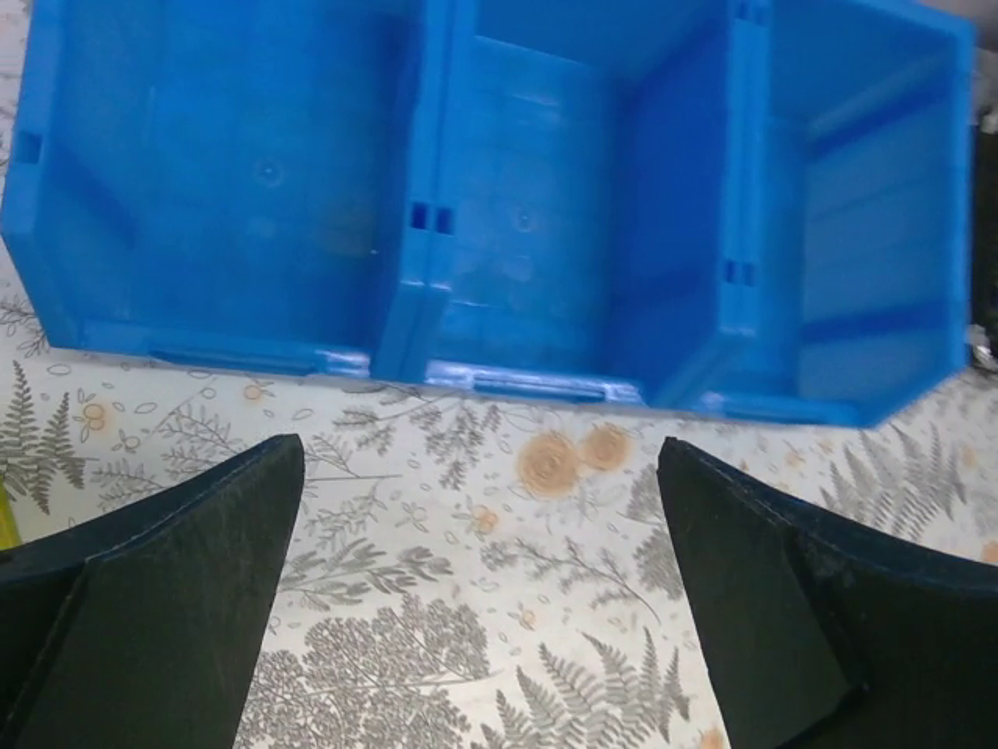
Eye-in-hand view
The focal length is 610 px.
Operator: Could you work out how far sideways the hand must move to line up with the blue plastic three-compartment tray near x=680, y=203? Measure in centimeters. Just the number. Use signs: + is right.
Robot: +11
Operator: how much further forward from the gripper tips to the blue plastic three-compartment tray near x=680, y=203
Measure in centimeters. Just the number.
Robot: 20
